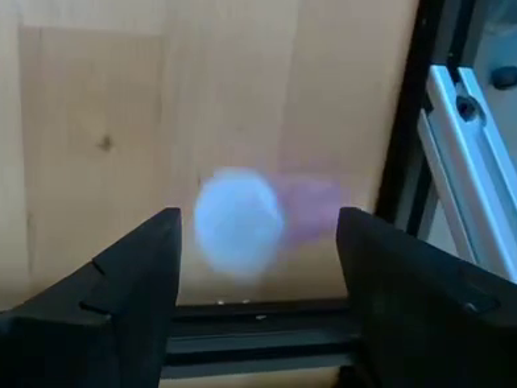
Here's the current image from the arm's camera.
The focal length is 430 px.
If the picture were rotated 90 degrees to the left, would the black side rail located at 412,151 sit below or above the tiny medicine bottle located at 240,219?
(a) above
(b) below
a
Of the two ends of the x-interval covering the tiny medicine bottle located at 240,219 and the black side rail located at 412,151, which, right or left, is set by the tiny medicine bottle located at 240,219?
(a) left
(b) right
a
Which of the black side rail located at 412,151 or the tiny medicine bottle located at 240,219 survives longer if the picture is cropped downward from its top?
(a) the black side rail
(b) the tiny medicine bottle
b
